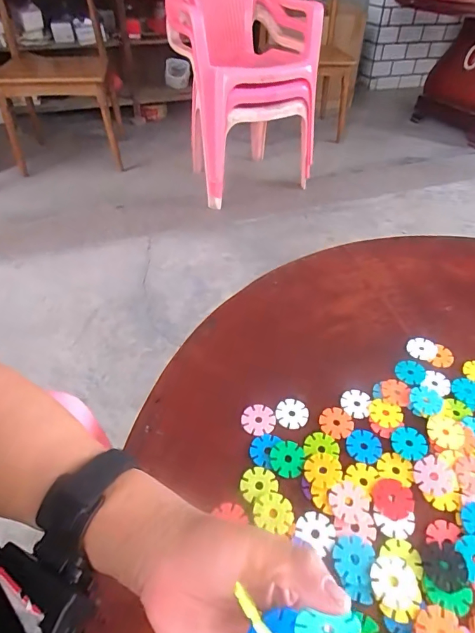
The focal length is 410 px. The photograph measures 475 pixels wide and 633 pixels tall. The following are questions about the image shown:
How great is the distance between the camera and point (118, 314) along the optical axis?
4.078ft

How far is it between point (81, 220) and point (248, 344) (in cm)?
138.4

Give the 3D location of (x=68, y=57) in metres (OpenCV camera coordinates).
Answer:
(-0.774, -1.194, 1.849)

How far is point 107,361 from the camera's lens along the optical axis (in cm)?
113.2

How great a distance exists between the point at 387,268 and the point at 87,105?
1761mm

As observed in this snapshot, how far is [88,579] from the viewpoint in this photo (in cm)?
27.9

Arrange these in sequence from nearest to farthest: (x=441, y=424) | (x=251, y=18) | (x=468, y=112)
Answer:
(x=441, y=424) → (x=251, y=18) → (x=468, y=112)

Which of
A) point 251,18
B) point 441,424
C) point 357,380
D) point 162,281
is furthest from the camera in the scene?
point 251,18

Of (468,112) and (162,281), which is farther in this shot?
(468,112)

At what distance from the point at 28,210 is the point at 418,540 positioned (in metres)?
1.731

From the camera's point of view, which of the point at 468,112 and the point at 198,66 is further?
the point at 468,112

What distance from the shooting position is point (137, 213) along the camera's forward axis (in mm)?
1682

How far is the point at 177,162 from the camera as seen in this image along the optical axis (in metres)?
1.839

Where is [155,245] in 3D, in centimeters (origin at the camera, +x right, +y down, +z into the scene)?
(-29.5, -26.1, 148.9)

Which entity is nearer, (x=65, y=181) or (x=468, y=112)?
(x=65, y=181)

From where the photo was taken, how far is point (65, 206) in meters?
1.673

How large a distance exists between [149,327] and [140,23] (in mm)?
1550

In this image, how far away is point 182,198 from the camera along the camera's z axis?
1.726 m

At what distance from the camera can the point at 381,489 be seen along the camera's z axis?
0.349 meters

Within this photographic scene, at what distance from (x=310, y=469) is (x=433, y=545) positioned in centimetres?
10.5

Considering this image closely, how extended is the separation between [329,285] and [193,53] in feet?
4.050

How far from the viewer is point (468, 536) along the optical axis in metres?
0.317

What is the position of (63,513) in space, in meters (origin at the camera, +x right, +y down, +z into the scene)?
(-0.106, 0.119, 0.263)
